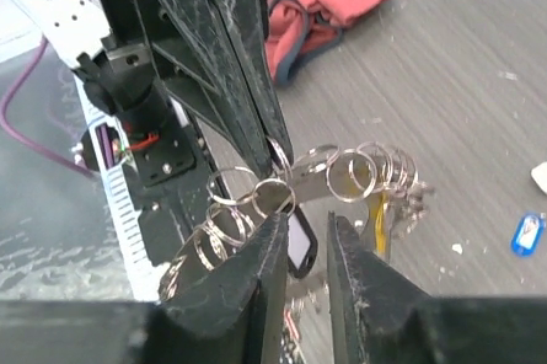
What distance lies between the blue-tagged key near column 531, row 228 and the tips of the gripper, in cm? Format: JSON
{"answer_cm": 41.7}
